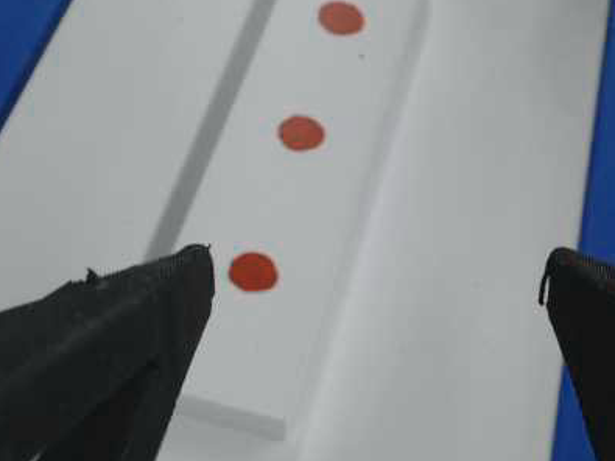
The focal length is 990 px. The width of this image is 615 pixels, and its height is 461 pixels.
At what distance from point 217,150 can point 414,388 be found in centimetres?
11.2

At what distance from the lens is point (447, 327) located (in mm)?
349

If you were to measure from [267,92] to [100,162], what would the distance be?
6.8 centimetres

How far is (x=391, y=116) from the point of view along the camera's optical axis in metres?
0.392

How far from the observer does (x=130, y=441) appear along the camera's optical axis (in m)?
0.137

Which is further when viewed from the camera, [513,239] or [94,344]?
[513,239]

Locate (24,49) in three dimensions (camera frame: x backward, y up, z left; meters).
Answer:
(-0.414, 0.074, 0.116)

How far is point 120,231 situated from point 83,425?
229 mm

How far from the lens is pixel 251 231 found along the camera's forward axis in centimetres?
34.6

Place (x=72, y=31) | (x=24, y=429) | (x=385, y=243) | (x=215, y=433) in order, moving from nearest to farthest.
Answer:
(x=24, y=429), (x=215, y=433), (x=385, y=243), (x=72, y=31)

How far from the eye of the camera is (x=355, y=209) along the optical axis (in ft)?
1.169

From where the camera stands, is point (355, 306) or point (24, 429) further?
point (355, 306)

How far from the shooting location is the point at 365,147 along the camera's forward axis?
14.53 inches

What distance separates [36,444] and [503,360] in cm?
25.8

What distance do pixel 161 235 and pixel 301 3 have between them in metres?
0.114

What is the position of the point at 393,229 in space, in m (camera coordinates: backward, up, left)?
(-0.370, 0.000, -0.032)

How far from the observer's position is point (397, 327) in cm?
34.8

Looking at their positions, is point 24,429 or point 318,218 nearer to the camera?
point 24,429

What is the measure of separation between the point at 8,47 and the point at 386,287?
187mm

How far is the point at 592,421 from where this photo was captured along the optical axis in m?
0.139

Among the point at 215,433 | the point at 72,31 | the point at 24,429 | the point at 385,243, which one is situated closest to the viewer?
the point at 24,429

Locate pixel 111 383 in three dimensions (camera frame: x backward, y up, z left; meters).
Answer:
(-0.126, -0.019, 0.025)

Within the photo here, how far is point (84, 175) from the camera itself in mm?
376
